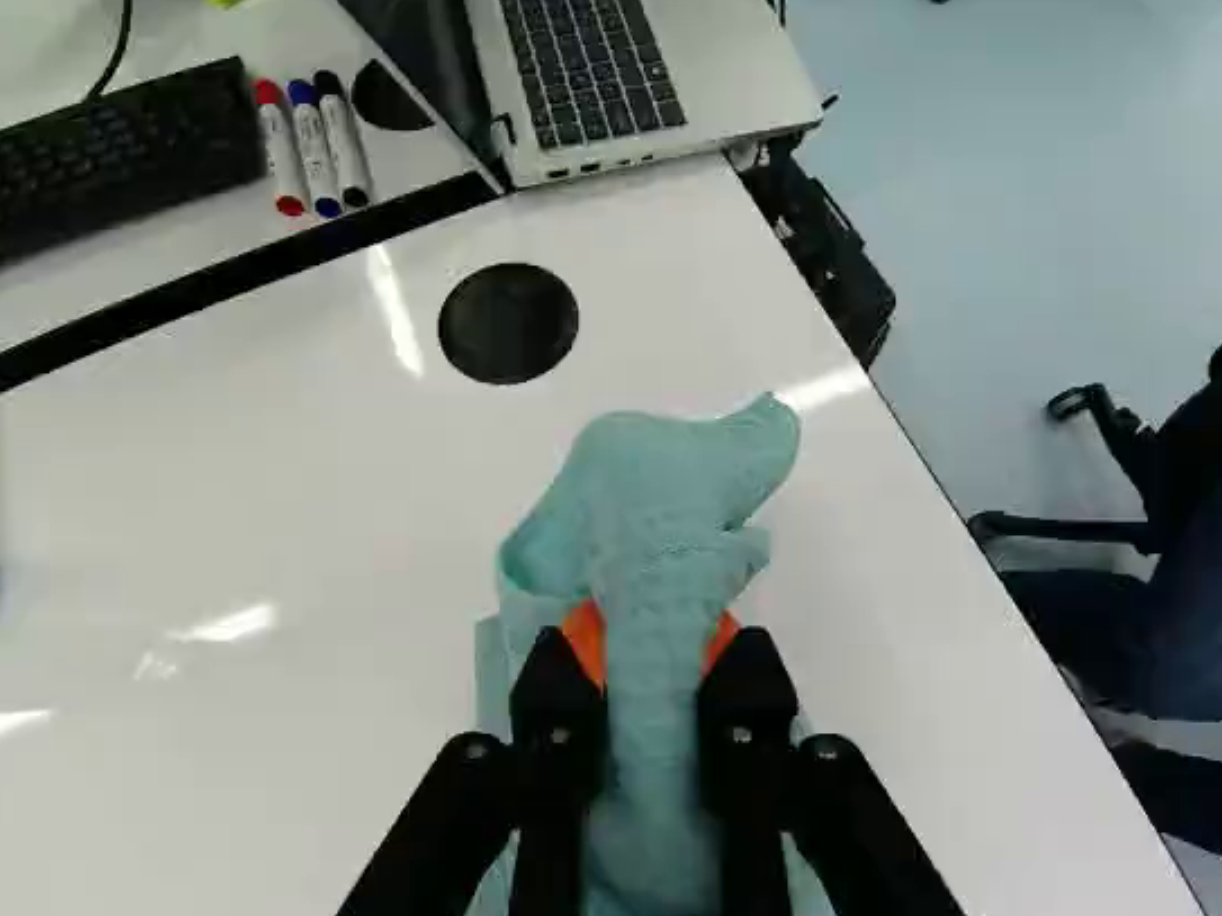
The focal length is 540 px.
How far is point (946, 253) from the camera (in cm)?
129.1
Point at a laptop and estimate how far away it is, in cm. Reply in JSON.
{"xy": [604, 61], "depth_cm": 38.0}
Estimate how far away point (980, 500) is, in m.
1.13
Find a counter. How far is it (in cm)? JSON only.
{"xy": [176, 883], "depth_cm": 25.6}
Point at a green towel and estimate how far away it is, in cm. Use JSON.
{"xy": [649, 489], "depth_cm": 14.2}
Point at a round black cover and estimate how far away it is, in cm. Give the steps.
Location: (507, 325)
Opposite edges: (437, 325), (577, 325)
Size in the image = 577 − 437 = 140 px
True size ≈ 9.0 cm
Depth = focal length × true size / size in the image = 540 × 9.0 / 140 = 34.7 cm
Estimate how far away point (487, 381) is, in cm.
33.3
